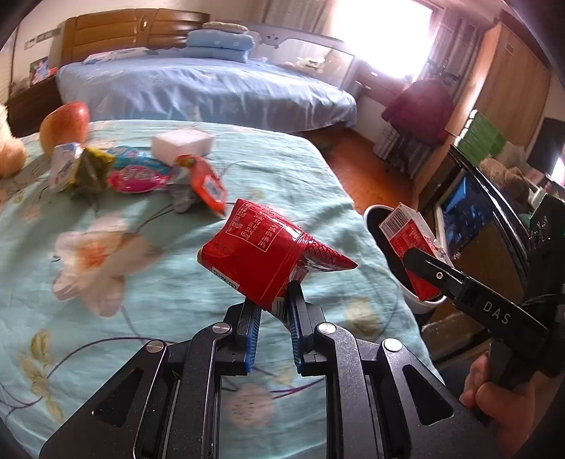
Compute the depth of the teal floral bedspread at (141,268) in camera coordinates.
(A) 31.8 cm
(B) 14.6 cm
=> B
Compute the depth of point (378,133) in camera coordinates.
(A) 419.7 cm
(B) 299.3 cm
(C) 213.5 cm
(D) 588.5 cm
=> C
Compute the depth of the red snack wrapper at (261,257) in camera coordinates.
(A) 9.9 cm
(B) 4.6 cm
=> A
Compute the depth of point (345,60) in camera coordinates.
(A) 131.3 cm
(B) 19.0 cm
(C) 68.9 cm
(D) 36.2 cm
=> A
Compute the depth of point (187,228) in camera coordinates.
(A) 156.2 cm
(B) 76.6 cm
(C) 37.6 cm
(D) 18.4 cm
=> D
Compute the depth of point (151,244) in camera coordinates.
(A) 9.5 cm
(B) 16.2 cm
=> B
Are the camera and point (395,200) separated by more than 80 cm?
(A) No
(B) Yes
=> B
